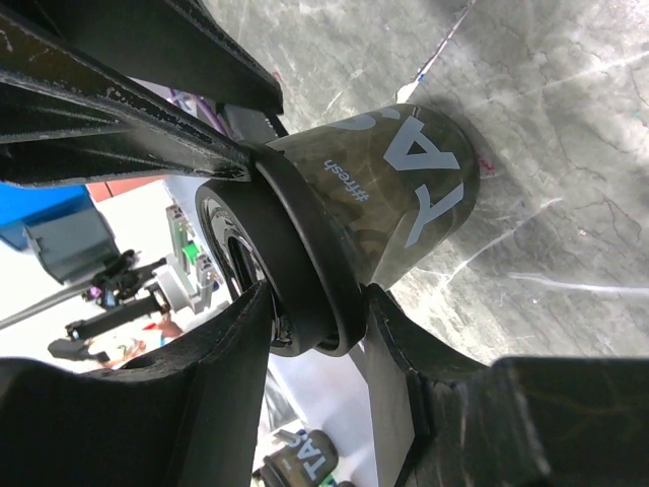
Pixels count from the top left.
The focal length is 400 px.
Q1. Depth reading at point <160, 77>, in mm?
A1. About 134 mm from the camera.

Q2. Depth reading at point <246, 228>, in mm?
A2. About 118 mm from the camera.

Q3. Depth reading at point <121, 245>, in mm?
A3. About 2211 mm from the camera.

